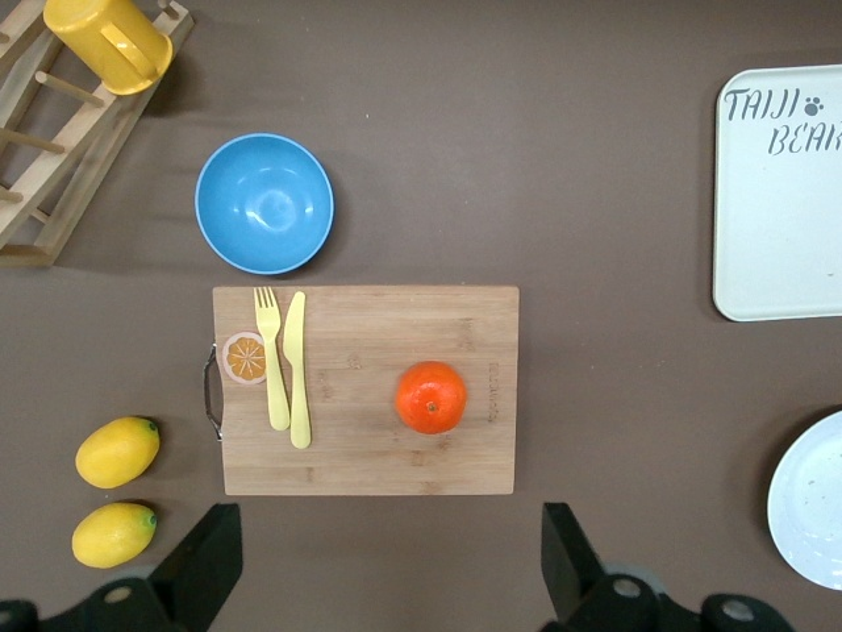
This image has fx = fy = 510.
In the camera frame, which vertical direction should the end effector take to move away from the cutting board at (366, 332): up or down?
down
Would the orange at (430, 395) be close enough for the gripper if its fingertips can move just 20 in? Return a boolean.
True
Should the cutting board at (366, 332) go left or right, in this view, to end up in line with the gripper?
right
